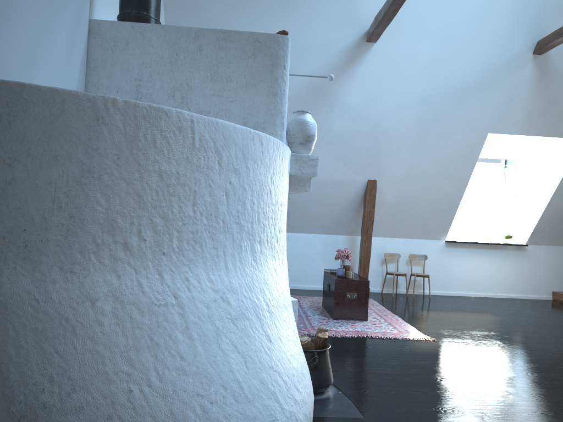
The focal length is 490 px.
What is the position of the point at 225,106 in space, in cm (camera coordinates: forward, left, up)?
(291, 34, 62)

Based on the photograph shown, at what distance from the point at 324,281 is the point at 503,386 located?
10.5ft

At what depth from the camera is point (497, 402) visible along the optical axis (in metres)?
3.37

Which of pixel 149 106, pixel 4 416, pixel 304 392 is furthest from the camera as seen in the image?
pixel 304 392

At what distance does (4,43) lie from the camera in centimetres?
192

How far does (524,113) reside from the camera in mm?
6898

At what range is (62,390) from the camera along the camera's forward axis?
4.87 feet

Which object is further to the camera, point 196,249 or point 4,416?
point 196,249

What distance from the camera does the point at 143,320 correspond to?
65.9 inches

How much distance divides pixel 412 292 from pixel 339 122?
133 inches

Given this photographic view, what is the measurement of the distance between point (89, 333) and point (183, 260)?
1.43 ft

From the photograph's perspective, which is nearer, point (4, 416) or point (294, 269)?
point (4, 416)

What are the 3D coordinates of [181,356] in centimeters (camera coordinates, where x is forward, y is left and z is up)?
(168, 34, -50)

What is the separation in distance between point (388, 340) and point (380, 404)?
183cm

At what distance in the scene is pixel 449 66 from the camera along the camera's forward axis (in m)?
6.44

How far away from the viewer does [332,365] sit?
4.04 metres

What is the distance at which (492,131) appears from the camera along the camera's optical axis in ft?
23.2

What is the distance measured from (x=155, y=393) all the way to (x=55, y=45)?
1.78m

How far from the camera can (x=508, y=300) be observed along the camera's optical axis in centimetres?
827

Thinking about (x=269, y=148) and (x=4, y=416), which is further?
(x=269, y=148)

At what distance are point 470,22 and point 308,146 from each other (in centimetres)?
421

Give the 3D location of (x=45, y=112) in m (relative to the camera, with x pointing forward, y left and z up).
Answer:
(1.60, 0.78, 0.32)

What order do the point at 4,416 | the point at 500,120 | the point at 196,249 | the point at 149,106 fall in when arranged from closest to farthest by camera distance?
the point at 4,416
the point at 149,106
the point at 196,249
the point at 500,120
